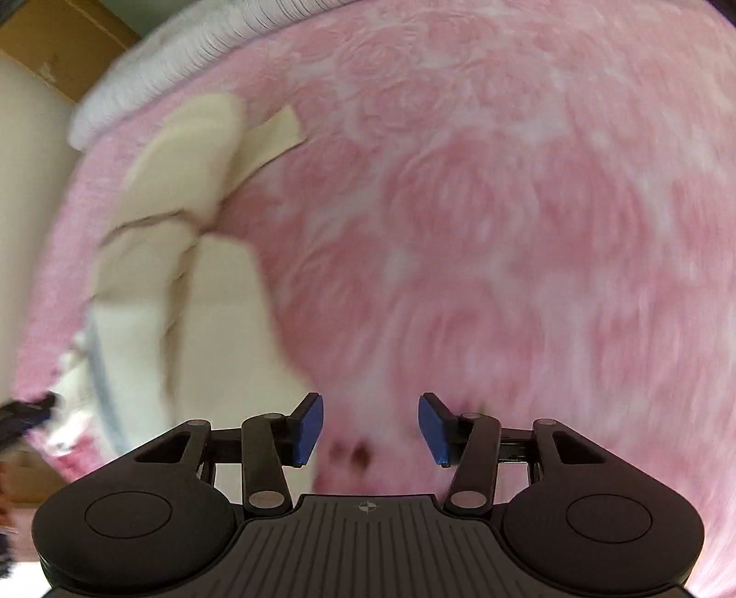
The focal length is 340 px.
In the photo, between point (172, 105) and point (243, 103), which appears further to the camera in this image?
point (172, 105)

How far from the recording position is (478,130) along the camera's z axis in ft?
0.845

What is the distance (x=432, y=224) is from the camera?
0.255 m

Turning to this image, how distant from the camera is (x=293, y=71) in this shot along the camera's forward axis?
38.7 centimetres

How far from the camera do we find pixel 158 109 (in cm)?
55.0

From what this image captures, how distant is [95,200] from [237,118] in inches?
20.09

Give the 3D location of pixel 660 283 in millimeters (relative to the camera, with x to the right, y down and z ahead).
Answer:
(208, -35, 176)

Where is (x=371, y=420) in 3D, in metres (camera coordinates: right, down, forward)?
(0.007, 0.060, 0.241)

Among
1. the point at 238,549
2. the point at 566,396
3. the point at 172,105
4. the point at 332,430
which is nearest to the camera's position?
the point at 238,549

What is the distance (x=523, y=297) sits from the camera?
21.6 centimetres

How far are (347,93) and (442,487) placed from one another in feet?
1.314

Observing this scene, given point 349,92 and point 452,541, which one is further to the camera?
point 349,92

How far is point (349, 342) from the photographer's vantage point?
0.260 metres

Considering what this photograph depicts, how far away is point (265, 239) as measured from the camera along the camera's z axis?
1.040ft

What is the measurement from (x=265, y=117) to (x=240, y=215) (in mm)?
157

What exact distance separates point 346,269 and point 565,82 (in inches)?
11.53

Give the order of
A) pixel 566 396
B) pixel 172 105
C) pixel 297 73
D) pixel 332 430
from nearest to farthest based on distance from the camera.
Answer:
1. pixel 566 396
2. pixel 332 430
3. pixel 297 73
4. pixel 172 105

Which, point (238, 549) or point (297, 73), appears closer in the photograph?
point (238, 549)

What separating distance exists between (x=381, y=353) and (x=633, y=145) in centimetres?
28.6

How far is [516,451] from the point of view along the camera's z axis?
8.3 cm

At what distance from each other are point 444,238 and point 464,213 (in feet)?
0.087

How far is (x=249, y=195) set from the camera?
0.345 m

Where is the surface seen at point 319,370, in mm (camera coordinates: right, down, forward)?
(-33, 27, 264)
